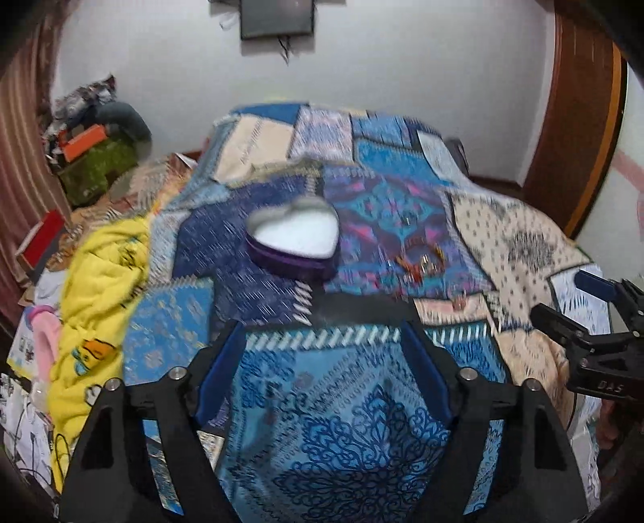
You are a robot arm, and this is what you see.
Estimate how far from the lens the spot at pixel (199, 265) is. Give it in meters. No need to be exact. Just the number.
0.28
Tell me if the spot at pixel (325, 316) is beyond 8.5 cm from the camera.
Yes
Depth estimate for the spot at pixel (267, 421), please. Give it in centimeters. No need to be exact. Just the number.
15
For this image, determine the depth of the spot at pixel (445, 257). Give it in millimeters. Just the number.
274
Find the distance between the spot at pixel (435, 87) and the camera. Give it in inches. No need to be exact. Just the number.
47
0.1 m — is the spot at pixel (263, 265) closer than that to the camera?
No
